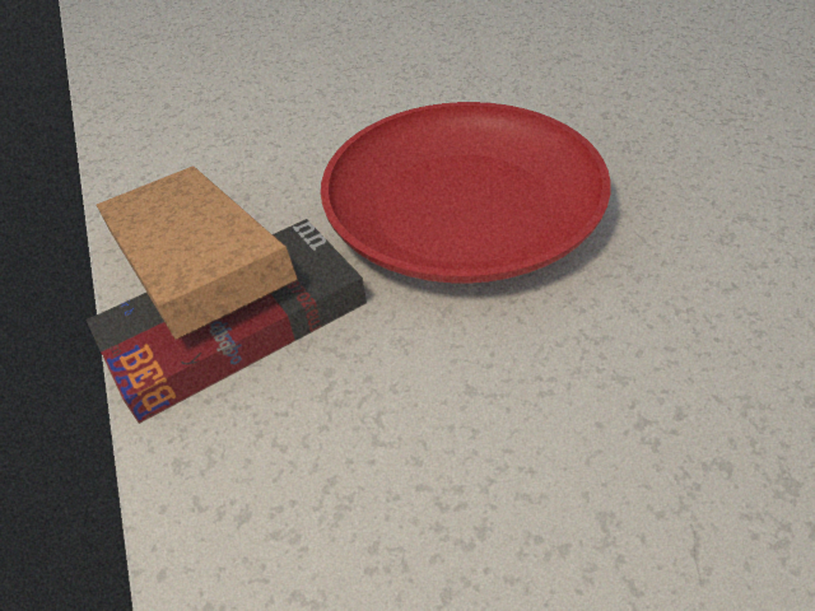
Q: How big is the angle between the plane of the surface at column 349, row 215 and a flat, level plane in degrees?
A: 32
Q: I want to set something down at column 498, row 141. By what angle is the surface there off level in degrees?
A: 26
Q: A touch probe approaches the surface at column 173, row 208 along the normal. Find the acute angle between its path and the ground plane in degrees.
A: 78
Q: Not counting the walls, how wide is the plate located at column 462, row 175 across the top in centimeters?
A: 14
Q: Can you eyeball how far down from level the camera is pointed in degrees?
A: 47
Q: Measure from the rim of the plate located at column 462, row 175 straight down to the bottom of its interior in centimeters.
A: 2
